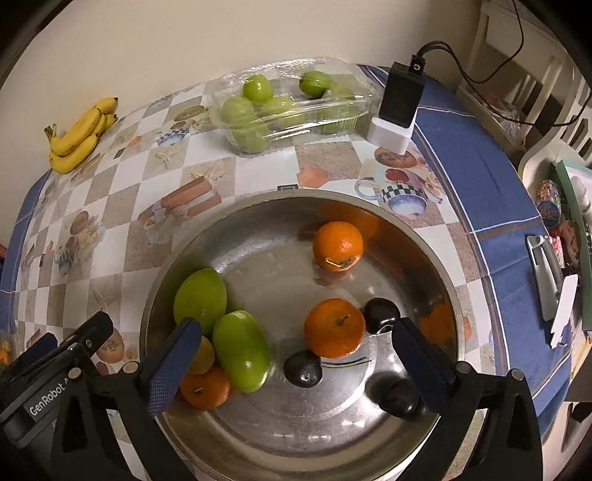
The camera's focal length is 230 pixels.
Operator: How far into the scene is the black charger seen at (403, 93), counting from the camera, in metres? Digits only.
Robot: 0.16
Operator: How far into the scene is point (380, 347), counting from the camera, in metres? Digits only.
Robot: 0.15
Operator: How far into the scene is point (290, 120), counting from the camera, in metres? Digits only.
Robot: 0.20
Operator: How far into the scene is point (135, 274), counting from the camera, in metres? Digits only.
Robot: 0.19
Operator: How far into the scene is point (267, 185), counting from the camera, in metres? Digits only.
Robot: 0.21
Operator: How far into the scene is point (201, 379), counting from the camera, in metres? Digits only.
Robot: 0.13
